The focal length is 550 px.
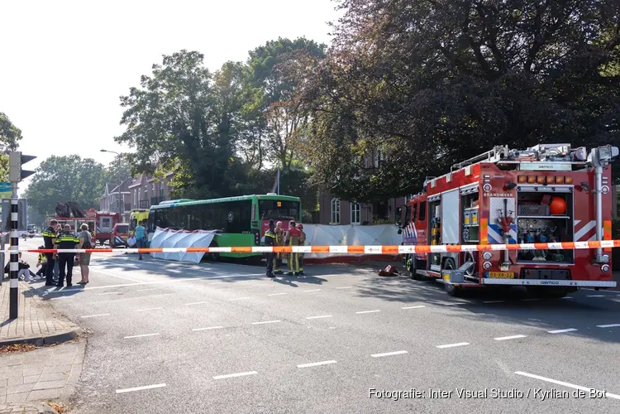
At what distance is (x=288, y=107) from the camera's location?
22359mm

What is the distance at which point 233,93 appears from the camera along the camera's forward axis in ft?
141

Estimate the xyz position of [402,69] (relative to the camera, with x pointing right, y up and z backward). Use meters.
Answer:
(3.20, 4.78, -19.00)

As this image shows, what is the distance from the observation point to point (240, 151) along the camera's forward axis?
147 feet

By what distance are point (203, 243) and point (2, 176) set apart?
21.4m

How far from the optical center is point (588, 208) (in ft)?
34.8

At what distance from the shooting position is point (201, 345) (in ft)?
23.7

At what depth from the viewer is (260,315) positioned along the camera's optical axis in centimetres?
946

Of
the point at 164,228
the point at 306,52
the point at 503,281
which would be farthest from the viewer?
the point at 164,228

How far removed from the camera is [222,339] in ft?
25.0

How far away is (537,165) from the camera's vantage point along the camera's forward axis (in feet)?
34.4

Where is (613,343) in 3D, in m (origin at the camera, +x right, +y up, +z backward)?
(4.02, -1.80, -7.24)

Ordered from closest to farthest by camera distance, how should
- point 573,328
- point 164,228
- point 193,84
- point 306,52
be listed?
point 573,328 < point 306,52 < point 164,228 < point 193,84

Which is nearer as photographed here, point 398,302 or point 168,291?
point 398,302

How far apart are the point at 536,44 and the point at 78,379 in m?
17.9

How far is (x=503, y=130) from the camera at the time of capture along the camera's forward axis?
18031mm

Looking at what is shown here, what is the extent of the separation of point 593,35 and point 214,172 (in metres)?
28.7

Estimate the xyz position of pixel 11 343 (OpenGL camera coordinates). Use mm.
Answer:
(-3904, -1776, -7152)

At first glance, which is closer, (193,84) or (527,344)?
(527,344)

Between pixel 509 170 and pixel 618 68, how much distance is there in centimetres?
1353

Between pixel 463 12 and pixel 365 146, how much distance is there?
21.0ft

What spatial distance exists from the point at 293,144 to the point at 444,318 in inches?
662

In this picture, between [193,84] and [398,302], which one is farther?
[193,84]
